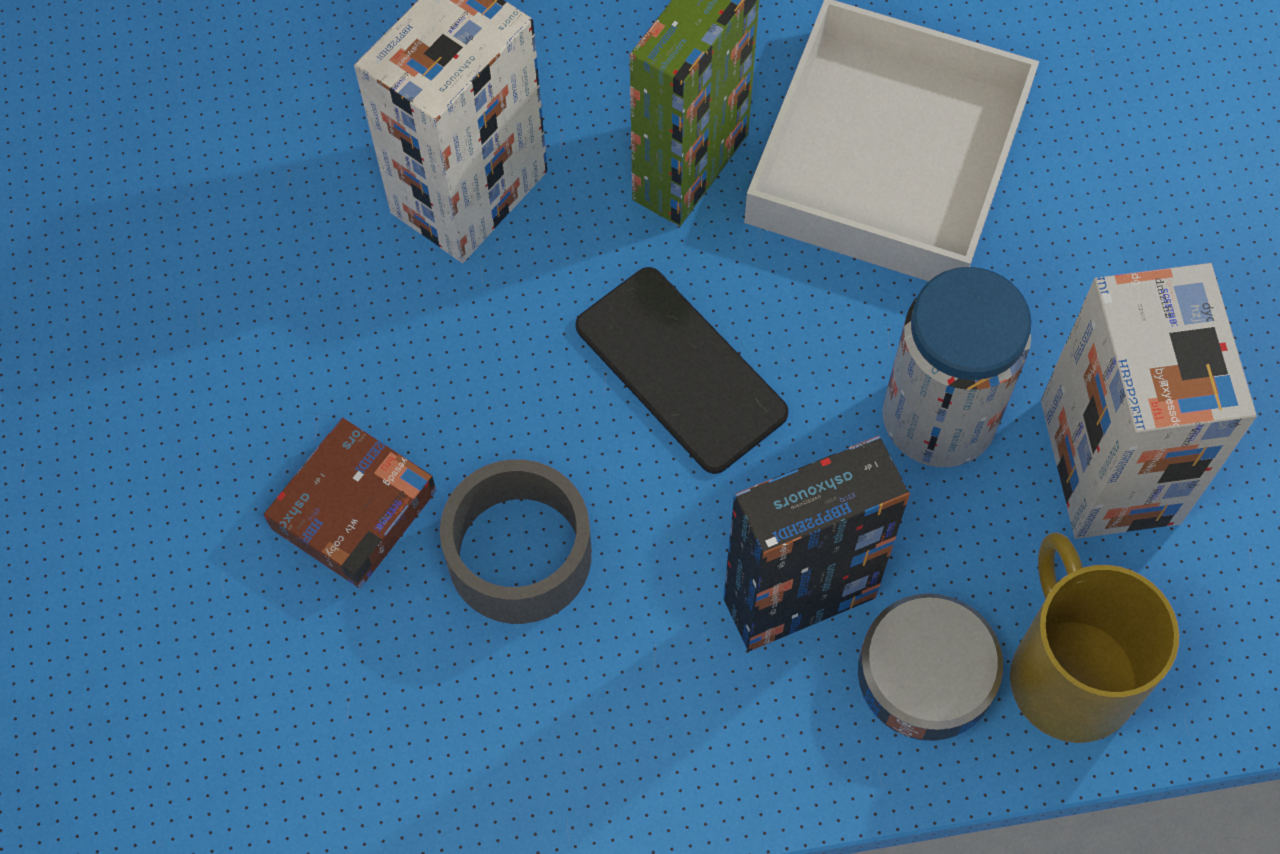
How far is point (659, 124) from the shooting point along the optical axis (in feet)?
4.00

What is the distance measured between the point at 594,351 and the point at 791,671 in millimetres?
251

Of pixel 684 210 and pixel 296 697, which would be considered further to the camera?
pixel 684 210

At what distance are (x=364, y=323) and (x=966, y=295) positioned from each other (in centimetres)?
40.8

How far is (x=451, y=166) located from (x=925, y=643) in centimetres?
41.4

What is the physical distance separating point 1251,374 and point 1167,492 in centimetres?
15.2

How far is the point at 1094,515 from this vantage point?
1.19 m

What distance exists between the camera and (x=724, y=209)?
1.33 meters

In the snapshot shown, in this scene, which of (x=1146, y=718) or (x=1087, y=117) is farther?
(x=1087, y=117)

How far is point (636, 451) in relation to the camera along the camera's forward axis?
4.113 ft

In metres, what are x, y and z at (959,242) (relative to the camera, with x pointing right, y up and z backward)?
(0.217, 0.125, -1.311)

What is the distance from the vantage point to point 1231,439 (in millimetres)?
1103

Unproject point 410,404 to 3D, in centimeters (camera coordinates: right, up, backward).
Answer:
(-15.1, 1.5, -126.8)

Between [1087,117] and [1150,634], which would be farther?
[1087,117]

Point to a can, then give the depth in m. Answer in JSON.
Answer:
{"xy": [930, 667], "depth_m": 1.158}

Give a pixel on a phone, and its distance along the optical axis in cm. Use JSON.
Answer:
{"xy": [682, 370], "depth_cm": 126.8}

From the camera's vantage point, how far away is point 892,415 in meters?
1.23

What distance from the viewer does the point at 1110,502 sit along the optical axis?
3.846 feet

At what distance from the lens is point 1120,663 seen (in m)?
1.19
